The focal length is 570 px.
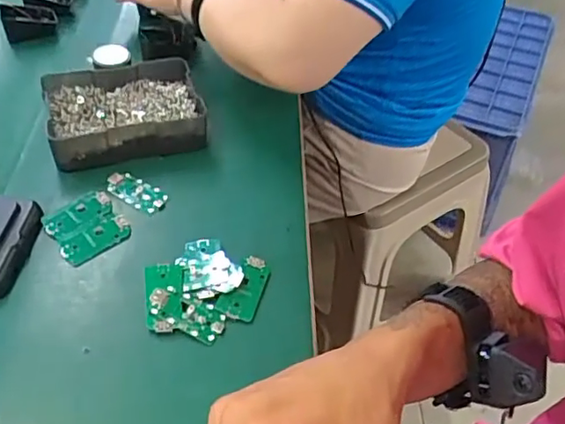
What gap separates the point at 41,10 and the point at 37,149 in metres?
0.327

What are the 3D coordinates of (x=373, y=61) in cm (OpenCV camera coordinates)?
(11.8, -19.6, 74.0)

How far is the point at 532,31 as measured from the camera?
5.042 feet

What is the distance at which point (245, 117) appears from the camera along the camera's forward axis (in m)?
0.653

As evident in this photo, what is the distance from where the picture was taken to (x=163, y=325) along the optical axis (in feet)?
1.527

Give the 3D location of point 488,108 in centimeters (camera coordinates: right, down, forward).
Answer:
(48.0, -24.1, 132.6)

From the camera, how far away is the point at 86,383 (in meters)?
0.438

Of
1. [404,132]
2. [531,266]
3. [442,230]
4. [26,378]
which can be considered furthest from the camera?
[442,230]

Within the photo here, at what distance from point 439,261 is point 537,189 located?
0.511m

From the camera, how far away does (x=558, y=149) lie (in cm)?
178.2

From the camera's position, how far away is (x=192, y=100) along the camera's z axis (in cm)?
63.9

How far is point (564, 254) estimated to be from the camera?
14.25 inches

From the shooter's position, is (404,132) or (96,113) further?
(404,132)

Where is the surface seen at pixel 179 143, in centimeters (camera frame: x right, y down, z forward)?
(-11.2, -7.4, 62.0)

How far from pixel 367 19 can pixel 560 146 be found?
143.3 cm

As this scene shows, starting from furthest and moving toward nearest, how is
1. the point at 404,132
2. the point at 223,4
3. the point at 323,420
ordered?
the point at 404,132 → the point at 223,4 → the point at 323,420

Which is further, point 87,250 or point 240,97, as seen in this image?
point 240,97

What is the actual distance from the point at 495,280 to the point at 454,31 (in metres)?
0.415

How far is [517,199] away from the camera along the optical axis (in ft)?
5.627

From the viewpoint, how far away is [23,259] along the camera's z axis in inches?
19.66

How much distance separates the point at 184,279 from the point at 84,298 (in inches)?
3.41

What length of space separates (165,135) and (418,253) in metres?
0.943

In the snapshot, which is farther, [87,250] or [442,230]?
[442,230]
